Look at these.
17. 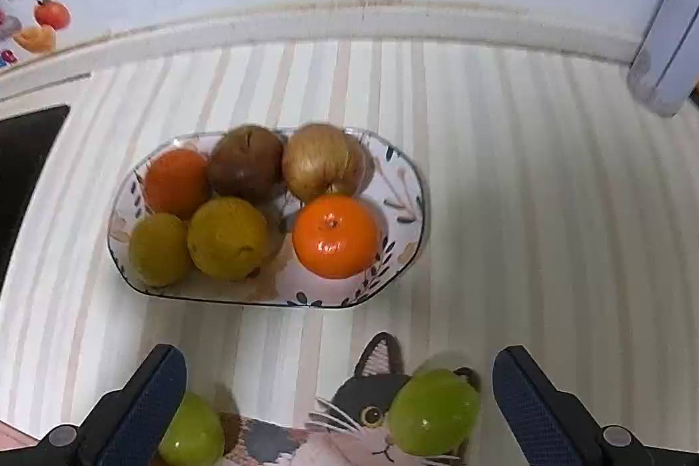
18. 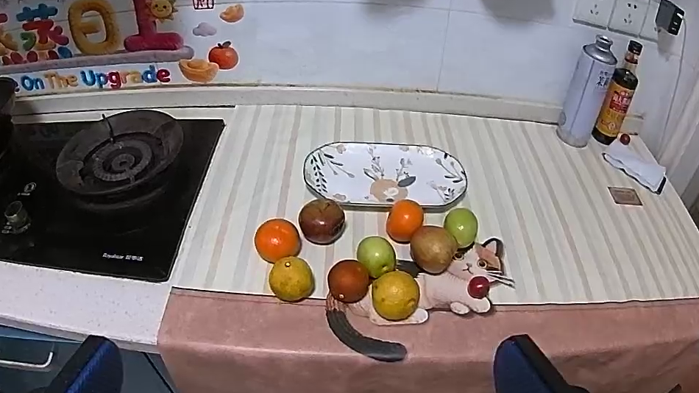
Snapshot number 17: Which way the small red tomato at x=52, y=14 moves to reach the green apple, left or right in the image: right.
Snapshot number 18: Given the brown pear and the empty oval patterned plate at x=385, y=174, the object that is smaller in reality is the brown pear.
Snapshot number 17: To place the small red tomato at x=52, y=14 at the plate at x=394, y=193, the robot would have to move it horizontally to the right in the image.
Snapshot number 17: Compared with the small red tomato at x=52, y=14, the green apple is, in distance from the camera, closer.
